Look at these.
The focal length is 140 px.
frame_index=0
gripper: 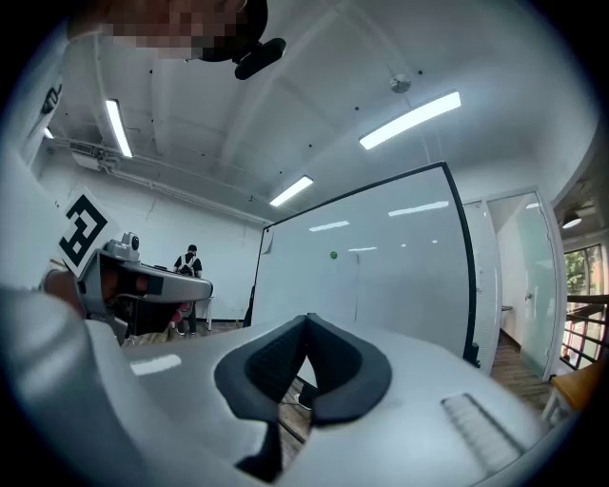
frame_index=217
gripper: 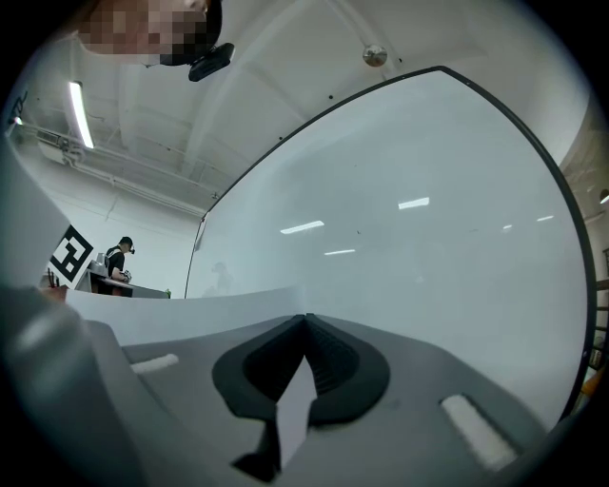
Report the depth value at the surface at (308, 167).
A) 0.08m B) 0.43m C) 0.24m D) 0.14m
C) 0.24m
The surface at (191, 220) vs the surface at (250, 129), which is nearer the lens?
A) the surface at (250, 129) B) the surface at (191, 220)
A) the surface at (250, 129)
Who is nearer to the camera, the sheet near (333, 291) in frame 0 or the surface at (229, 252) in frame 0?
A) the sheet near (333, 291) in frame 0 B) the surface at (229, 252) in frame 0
A) the sheet near (333, 291) in frame 0
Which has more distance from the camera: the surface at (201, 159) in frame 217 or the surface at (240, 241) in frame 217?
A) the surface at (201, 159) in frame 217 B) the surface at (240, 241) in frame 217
A) the surface at (201, 159) in frame 217
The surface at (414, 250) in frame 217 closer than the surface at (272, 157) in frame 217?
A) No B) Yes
B) Yes
